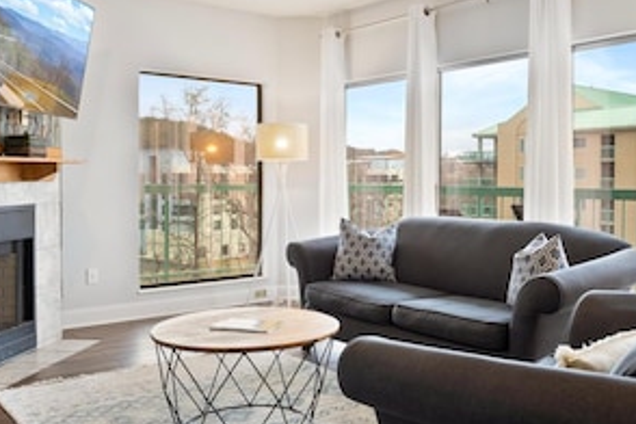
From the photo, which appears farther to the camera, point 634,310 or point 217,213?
point 217,213

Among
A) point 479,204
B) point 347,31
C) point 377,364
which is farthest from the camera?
point 347,31

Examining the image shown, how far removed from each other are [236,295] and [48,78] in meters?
2.63

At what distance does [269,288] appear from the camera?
6336 mm

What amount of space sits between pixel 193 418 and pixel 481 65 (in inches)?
123

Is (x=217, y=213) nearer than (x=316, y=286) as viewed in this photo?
No

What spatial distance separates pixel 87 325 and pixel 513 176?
339cm

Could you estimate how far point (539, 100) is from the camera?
4160mm

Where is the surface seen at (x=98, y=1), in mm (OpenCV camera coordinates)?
(-1695, -1659, 5405)

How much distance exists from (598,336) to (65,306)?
4.20 m

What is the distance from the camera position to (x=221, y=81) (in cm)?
612

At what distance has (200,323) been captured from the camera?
325 centimetres

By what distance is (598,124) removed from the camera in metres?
4.12

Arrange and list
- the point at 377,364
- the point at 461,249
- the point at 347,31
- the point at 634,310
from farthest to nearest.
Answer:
the point at 347,31 > the point at 461,249 > the point at 634,310 > the point at 377,364

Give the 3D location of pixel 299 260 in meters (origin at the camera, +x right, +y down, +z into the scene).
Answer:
(-0.10, 0.30, 4.45)

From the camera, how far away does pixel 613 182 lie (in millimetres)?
4064

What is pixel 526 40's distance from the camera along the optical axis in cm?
447

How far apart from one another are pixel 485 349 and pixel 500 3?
8.44ft

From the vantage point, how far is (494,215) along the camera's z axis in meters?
4.93

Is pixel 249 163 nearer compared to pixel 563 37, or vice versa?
pixel 563 37

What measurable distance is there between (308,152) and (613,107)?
2864 mm

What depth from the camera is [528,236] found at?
3858 mm

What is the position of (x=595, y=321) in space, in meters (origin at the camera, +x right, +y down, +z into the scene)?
(0.98, 0.38, 2.33)
